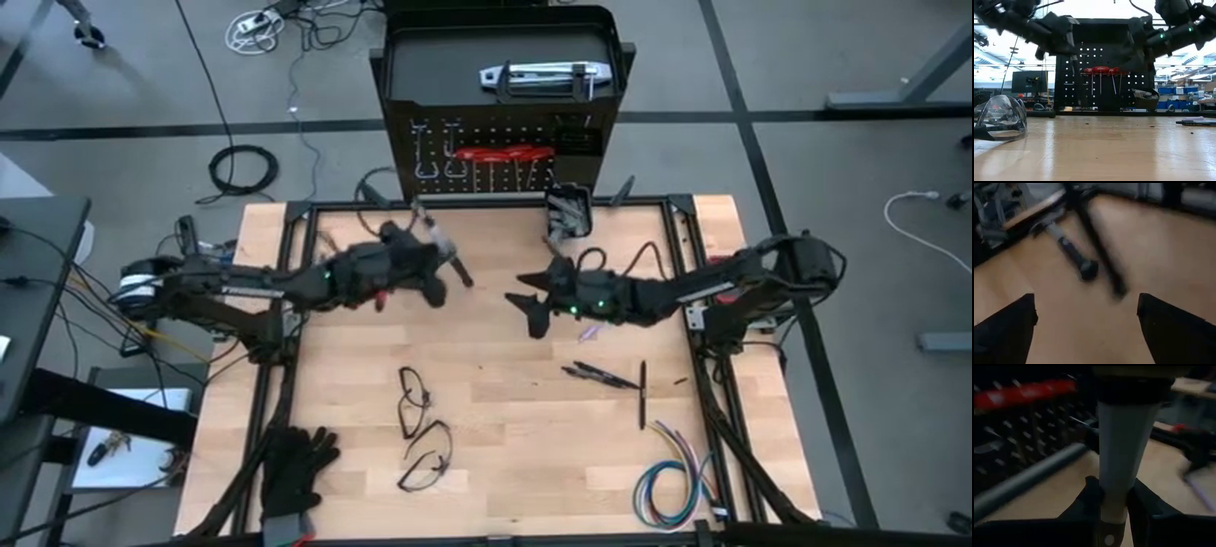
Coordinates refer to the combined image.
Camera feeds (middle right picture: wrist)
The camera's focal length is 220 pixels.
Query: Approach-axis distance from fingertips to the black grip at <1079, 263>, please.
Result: Looks like 24.7 centimetres.
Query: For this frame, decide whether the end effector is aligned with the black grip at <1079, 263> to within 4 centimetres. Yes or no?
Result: No.
